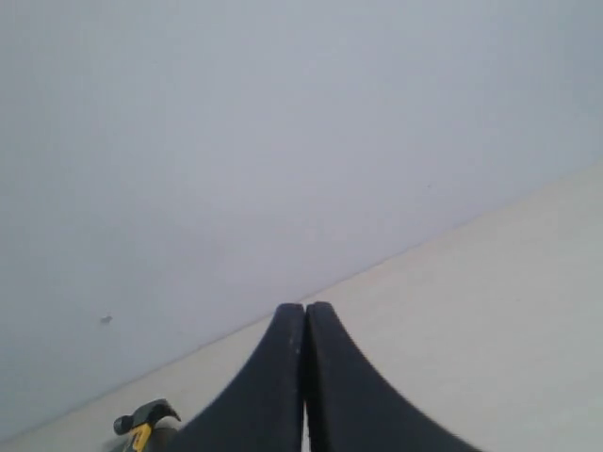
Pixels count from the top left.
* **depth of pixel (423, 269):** 62.6 cm
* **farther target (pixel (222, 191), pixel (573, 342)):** pixel (222, 191)
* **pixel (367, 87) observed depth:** 59.8 cm
